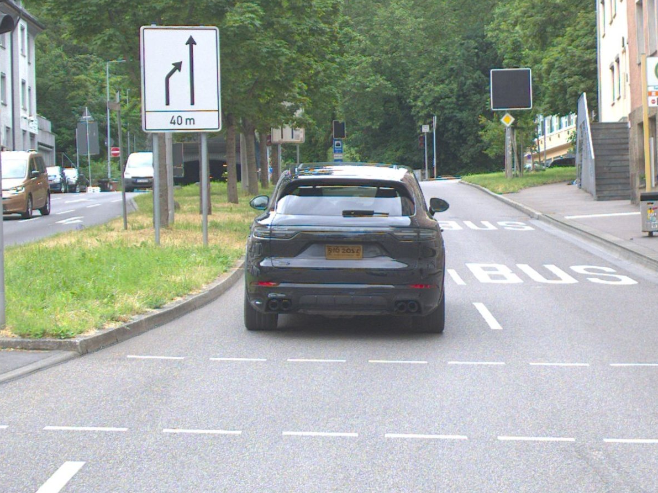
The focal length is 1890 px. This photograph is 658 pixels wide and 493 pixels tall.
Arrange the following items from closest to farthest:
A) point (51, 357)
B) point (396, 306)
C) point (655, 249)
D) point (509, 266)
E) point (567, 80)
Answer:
point (51, 357) → point (396, 306) → point (509, 266) → point (655, 249) → point (567, 80)

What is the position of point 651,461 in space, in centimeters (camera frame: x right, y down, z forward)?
(197, 131, 1153)

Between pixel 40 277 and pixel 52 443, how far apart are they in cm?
945

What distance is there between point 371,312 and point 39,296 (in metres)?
4.01

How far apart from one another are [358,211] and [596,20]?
5591 centimetres

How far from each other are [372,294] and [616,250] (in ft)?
53.2

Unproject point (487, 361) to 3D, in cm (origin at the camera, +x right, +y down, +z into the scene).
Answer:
(139, 101, 1664)

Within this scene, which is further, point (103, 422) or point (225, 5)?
point (225, 5)

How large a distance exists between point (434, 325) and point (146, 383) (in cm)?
414

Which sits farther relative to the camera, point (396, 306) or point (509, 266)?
point (509, 266)

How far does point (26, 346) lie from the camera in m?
16.4

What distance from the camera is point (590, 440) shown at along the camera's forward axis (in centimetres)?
1233

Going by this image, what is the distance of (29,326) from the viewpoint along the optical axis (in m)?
17.0

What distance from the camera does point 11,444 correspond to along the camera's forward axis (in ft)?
38.1

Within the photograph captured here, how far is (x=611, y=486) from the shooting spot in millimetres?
10669

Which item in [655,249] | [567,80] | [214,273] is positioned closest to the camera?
[214,273]

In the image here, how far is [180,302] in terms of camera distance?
65.2ft

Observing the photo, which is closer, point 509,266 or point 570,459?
point 570,459

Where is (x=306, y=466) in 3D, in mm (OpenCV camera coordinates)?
(-134, 1287, 11141)

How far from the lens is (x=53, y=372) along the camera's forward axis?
1524 centimetres

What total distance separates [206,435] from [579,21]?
225ft

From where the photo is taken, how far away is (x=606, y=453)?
11.8 meters

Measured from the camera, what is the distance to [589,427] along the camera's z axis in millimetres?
12848
